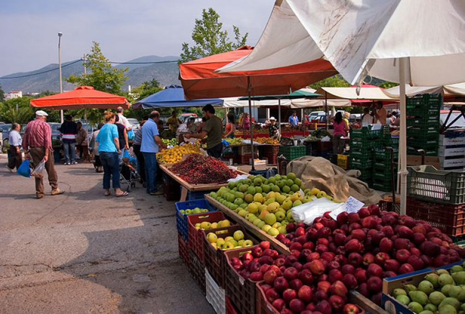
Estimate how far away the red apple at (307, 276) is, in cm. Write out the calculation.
Opposite edges: (300, 271), (312, 283)
True span: about 12.2 cm
Span in pixels = sqrt((312 - 300)^2 + (283 - 271)^2) = 17 px
Focal length: about 370 px
Depth = focal length * true span / span in pixels = 370 * 12.2 / 17 = 265.5 cm
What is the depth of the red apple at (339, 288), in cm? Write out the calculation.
Opposite edges: (329, 290), (347, 290)
True span: about 12.5 cm
Span in pixels = 347 - 329 = 18 px
Depth = focal length * true span / span in pixels = 370 * 12.5 / 18 = 256.9 cm
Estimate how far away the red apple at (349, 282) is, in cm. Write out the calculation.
Opposite edges: (349, 273), (349, 289)
True span: about 10.9 cm
Span in pixels = 289 - 273 = 16 px
Depth = focal length * true span / span in pixels = 370 * 10.9 / 16 = 252.1 cm
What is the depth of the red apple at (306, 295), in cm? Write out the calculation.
Opposite edges: (305, 285), (305, 302)
True span: about 12.0 cm
Span in pixels = 302 - 285 = 17 px
Depth = focal length * true span / span in pixels = 370 * 12.0 / 17 = 261.2 cm
